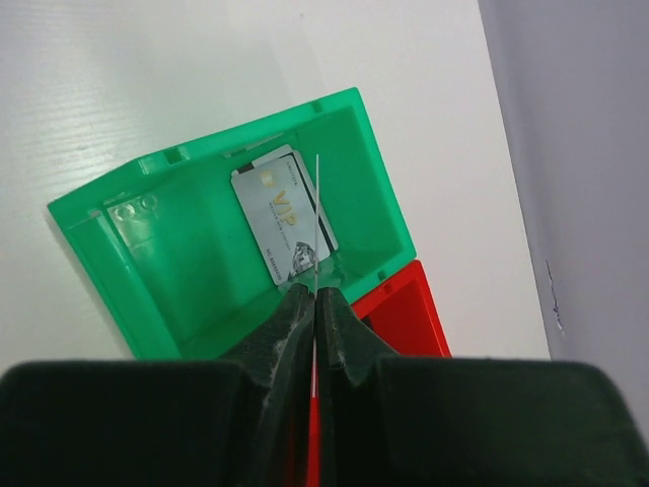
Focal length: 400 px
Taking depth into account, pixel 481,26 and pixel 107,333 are 474 mm apart.
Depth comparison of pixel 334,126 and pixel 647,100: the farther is pixel 647,100.
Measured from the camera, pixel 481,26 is 444 mm away.
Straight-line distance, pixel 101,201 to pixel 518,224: 445 mm.
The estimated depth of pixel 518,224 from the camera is 475 mm.
